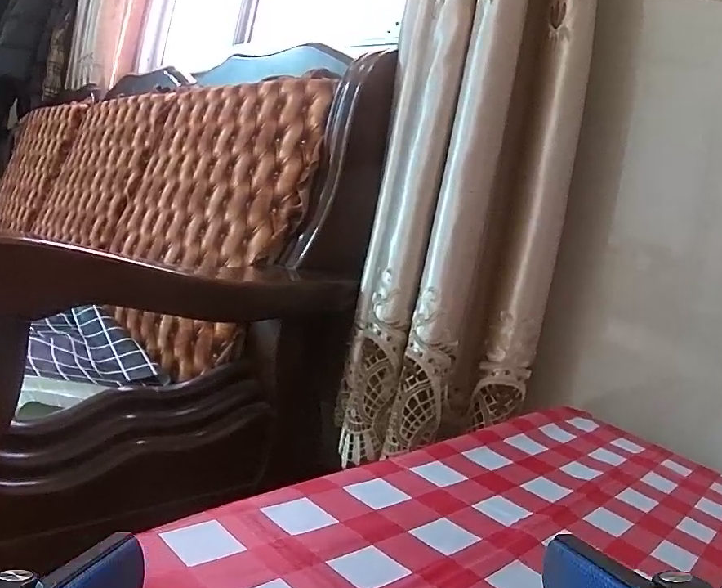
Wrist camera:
Input: Work out whether pixel (x=390, y=247) or pixel (x=96, y=459) is the more distant one.
Output: I'd go with pixel (x=390, y=247).
Input: How far back from the lens is pixel (x=383, y=350) (inches)?
Output: Its depth is about 25.9 inches.
Input: From the camera, how far is pixel (x=106, y=133) (inches)?
Output: Its depth is about 48.5 inches.
Input: Between pixel (x=678, y=413) and pixel (x=510, y=552), what's closest to the camera?
Output: The closer one is pixel (x=510, y=552).
